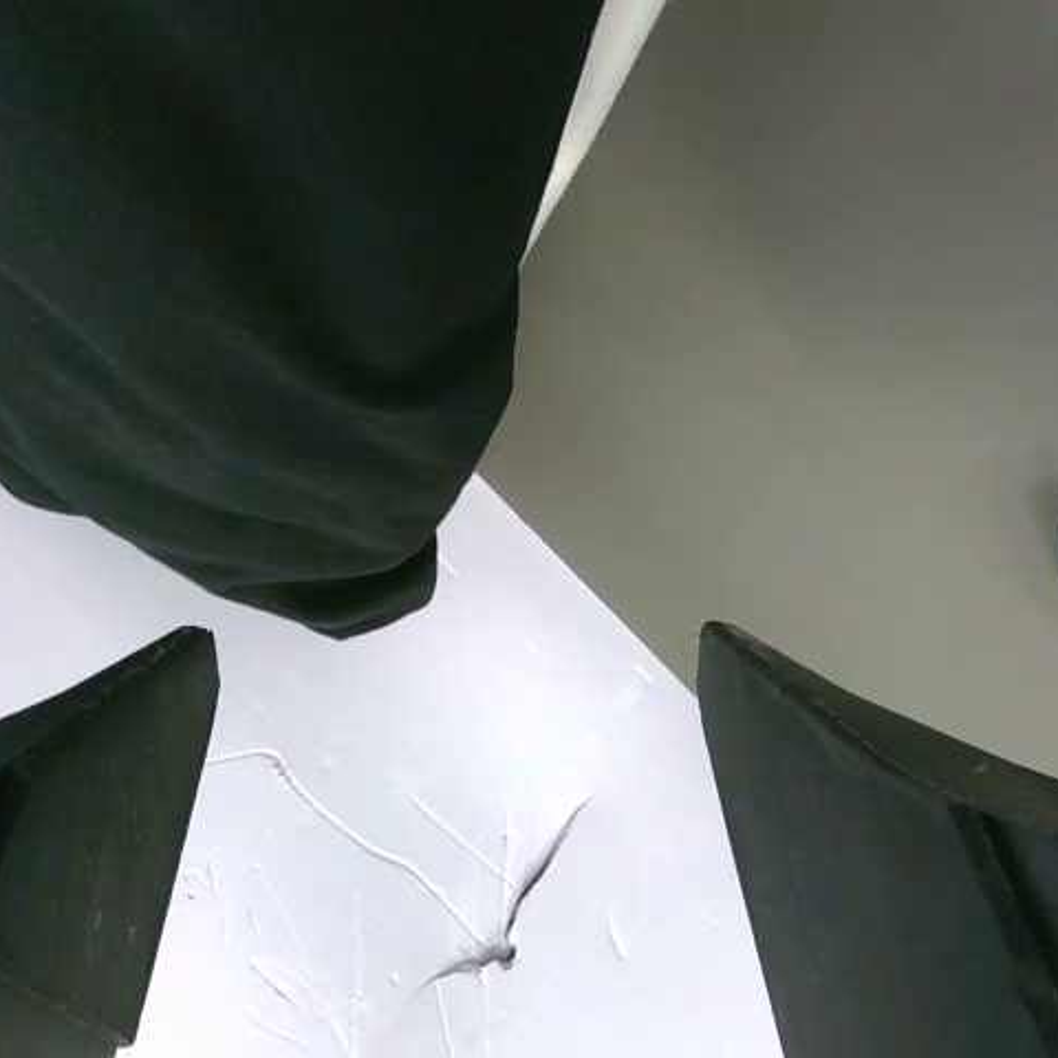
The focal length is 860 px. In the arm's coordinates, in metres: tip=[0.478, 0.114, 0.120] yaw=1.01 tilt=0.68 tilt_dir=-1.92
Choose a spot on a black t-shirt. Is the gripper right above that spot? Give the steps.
Black t-shirt: at (173, 265)
Going straight down, the gripper lands at: (719, 333)
Offset right in the image ~ -0.052 m
Offset up in the image ~ 0.053 m
Image right, in the arm's axes = (cos(yaw), sin(yaw)) = (cos(1.01), sin(1.01)) = (0.532, 0.847)
Image up, in the arm's axes = (-sin(yaw), cos(yaw)) = (-0.847, 0.532)
Move = offset right * image right + offset up * image up = -0.052 * (0.532, 0.847) + 0.053 * (-0.847, 0.532) = (-0.073, -0.016) m
Target = tip + move = (0.478, 0.114) + (-0.073, -0.016) = (0.405, 0.098) m
Length of the move = sqrt((-0.073)**2 + (-0.016)**2) = 0.075 m
Lined up (within 0.02 m)? 0.075 >= 0.02, so no
